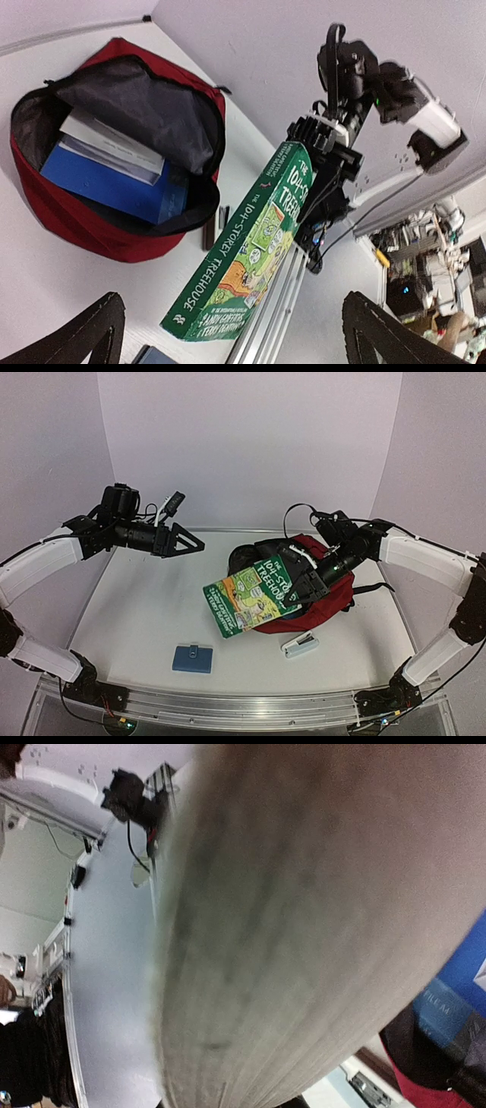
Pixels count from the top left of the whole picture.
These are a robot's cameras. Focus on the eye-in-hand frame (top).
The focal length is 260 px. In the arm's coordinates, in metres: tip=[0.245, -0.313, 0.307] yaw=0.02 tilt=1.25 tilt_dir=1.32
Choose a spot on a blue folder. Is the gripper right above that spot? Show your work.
Blue folder: at (107, 182)
Spot straight below the gripper: (95, 328)
Offset right in the image ≈ -0.043 m (measured in the arm's xy plane; from this camera angle, the point appears right of the landing spot)
Offset up in the image ≈ 0.209 m
Image right, in the arm's axes = (cos(yaw), sin(yaw)) = (cos(0.02), sin(0.02)) = (1.000, 0.020)
Image up, in the arm's axes = (-sin(yaw), cos(yaw)) = (-0.020, 1.000)
Move = offset right × image right + offset up × image up = -0.043 × (1.000, 0.020) + 0.209 × (-0.020, 1.000) = (-0.047, 0.208) m
Target = tip + move = (0.245, -0.313) + (-0.047, 0.208) = (0.198, -0.105) m
Length of the move = √((-0.047)² + 0.208²) = 0.213 m
Lined up (within 0.02 m)? 0.213 ≥ 0.02, so no
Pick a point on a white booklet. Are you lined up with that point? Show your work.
White booklet: at (113, 141)
Spot straight below the gripper: (95, 328)
Offset right in the image ≈ -0.062 m (measured in the arm's xy plane; from this camera angle, the point appears right of the landing spot)
Offset up in the image ≈ 0.259 m
Image right, in the arm's axes = (cos(yaw), sin(yaw)) = (cos(0.02), sin(0.02)) = (1.000, 0.020)
Image up, in the arm's axes = (-sin(yaw), cos(yaw)) = (-0.020, 1.000)
Move = offset right × image right + offset up × image up = -0.062 × (1.000, 0.020) + 0.259 × (-0.020, 1.000) = (-0.067, 0.258) m
Target = tip + move = (0.245, -0.313) + (-0.067, 0.258) = (0.178, -0.055) m
Length of the move = √((-0.067)² + 0.258²) = 0.267 m
Lined up (within 0.02 m)? 0.267 ≥ 0.02, so no
